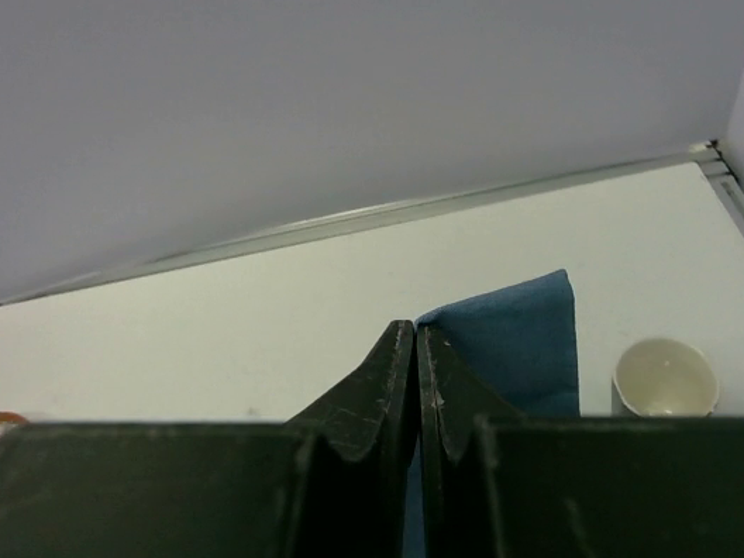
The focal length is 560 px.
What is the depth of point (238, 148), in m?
0.721
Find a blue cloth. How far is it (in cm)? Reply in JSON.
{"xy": [513, 334], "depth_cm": 16.6}
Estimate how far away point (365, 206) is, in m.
0.826
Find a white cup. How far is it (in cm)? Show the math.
Position in the image: (664, 378)
Opposite edges: (613, 377), (715, 377)
Span in pixels = 715 - 613 = 102 px
Physical span ≈ 8.2 cm
Depth = focal length · physical span / span in pixels = 560 · 8.2 / 102 = 45.0 cm
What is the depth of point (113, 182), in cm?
74.4
